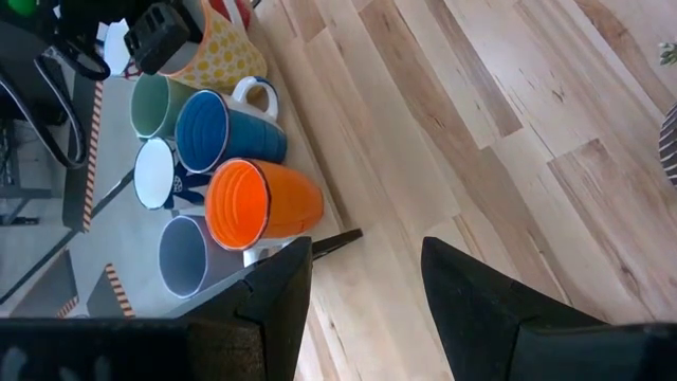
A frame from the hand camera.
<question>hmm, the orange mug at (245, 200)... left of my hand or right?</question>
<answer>left</answer>
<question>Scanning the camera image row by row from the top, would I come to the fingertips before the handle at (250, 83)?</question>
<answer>no</answer>
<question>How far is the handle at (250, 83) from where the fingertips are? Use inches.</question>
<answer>~11.6 in</answer>
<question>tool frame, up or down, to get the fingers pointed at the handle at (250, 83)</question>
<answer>up</answer>
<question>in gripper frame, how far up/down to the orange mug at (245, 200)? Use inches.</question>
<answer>3.0 in down</answer>
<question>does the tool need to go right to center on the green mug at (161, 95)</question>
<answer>no</answer>
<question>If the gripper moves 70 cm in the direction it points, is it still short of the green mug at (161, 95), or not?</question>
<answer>no</answer>
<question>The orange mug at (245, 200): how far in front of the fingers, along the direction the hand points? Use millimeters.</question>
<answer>~244 mm</answer>
